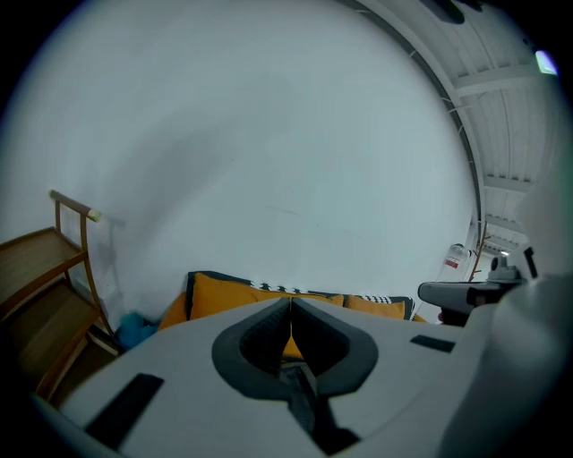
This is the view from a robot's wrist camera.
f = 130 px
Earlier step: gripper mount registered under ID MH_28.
**Question:** Checking: how far is the orange cushions at (223, 295) from the spot at (337, 154)? Reply in plain English.
**Answer:** Around 24.1 inches, point to point.

**Question:** dist the spot at (361, 300) to the spot at (364, 133)? Reply in plain English.
**Answer:** 29.6 inches or so.

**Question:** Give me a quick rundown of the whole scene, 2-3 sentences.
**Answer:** A dark two-jawed gripper points out over a pale surface toward a big, plain white wall. Orange cushions with dark and striped trim sit along the base of the wall, and a brown wooden shelf or rack stands on the left. A white ceiling with beams and some dark equipment show on the right.

**Question:** Camera distance of the spot at (212, 237)? Reply in plain English.
**Answer:** Maybe 16.2 inches.

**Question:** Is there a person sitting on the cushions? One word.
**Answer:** No

**Question:** Where along the depth axis is the orange cushions at (223, 295), counting from the camera? Reply in plain English.
**Answer:** The orange cushions at (223, 295) sit about 12.8 inches away.

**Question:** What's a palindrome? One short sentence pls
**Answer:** A palindrome is a word or phrase that reads the same forwards and backwards.

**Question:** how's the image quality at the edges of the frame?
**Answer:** Dark, with a fisheye vignette

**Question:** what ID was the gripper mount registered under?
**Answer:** MH_28

